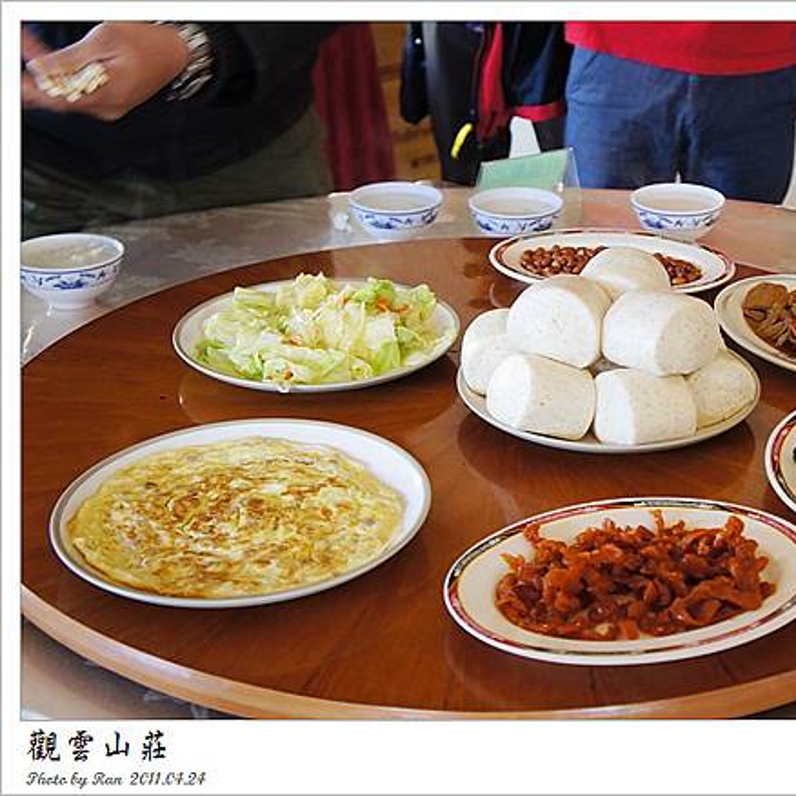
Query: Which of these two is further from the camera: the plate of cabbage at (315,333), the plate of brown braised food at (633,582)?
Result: The plate of cabbage is the farther one.
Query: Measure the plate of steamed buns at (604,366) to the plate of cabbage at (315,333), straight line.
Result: Best guess: 0.25 m.
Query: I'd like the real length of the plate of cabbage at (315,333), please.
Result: It measures roughly 0.23 m.
